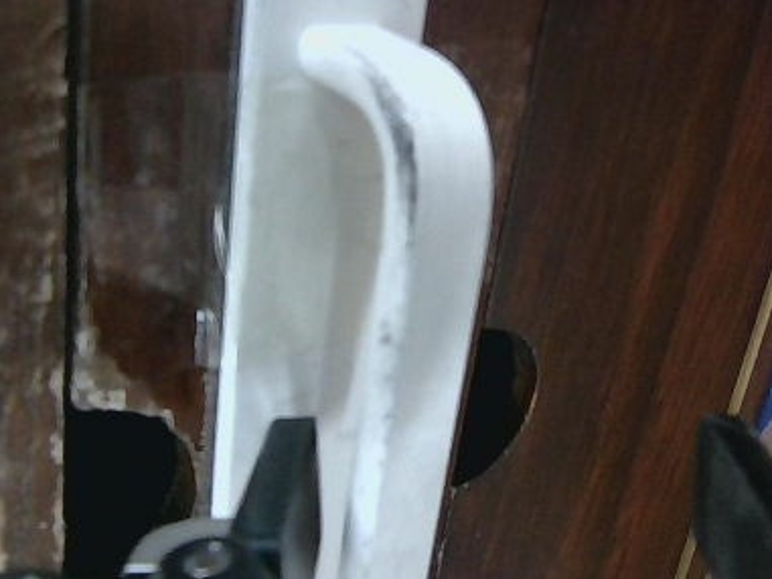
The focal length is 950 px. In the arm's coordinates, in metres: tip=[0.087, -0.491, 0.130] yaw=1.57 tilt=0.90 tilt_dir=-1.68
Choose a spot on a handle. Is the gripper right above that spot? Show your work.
Handle: at (381, 328)
Spot straight below the gripper: (505, 453)
Gap right in the picture ≈ 0.015 m (as if seen from straight overhead; perspective puts the point's pixel left of the landing spot)
Gap up in the picture ≈ 0.029 m
Picture right, in the arm's axes = (cos(yaw), sin(yaw)) = (cos(1.57), sin(1.57)) = (0.001, 1.000)
Picture up, in the arm's axes = (-sin(yaw), cos(yaw)) = (-1.000, 0.001)
Move = gap right * picture right + gap up * picture up = 0.015 * (0.001, 1.000) + 0.029 * (-1.000, 0.001) = (-0.029, 0.015) m
New position = tip + move = (0.087, -0.491) + (-0.029, 0.015) = (0.058, -0.476) m
Length of the move = sqrt((-0.029)^2 + 0.015^2) = 0.033 m
Lined up (within 0.02 m)? 0.033 >= 0.02, so no
